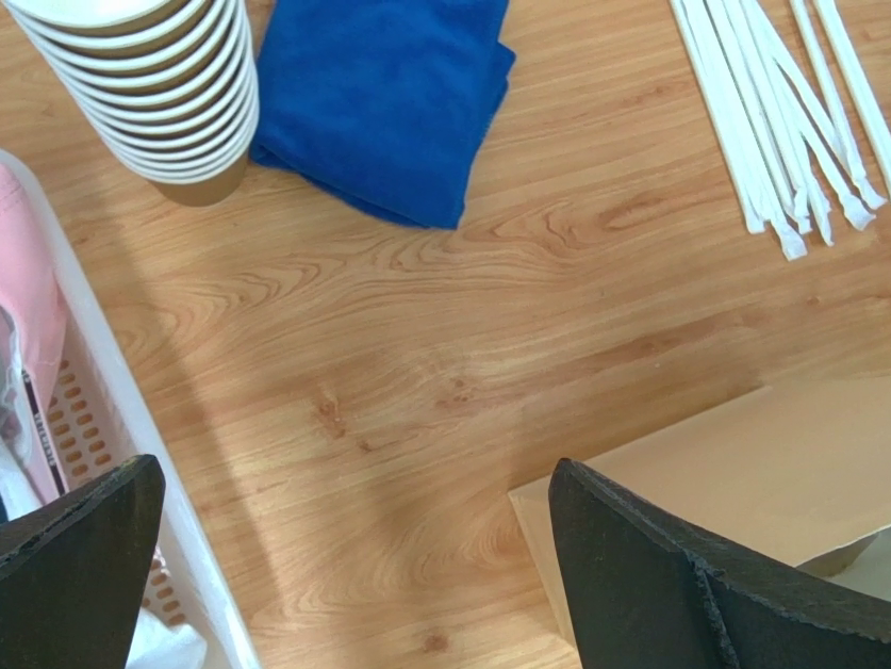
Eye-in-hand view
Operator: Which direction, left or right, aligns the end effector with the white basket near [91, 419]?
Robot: It's left for the white basket near [91, 419].
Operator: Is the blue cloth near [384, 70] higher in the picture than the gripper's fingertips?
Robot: Yes.
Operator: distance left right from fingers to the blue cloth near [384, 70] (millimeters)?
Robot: Maybe 14mm right.
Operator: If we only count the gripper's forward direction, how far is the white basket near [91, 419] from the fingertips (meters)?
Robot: Approximately 0.192m.
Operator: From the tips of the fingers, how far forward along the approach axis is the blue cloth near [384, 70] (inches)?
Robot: 14.7in ahead.
